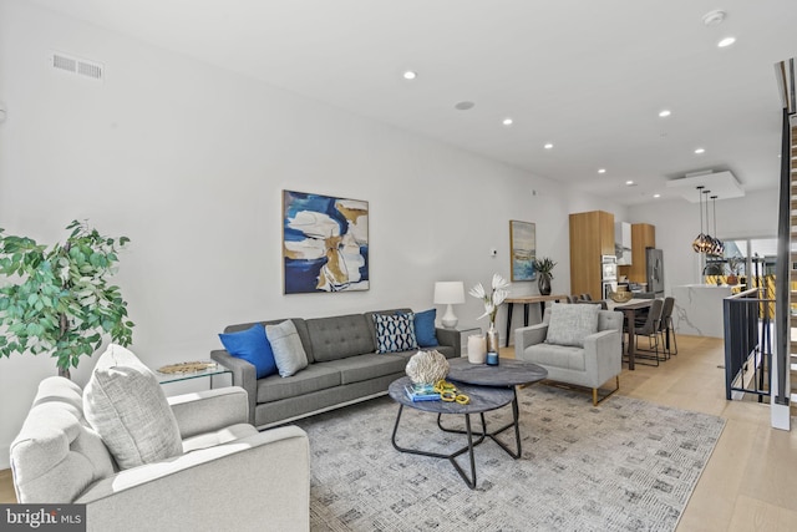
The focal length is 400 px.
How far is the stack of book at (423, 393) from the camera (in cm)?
257.6
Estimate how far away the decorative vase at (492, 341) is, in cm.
322.1
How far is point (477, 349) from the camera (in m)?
3.236
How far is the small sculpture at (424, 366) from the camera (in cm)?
270.9
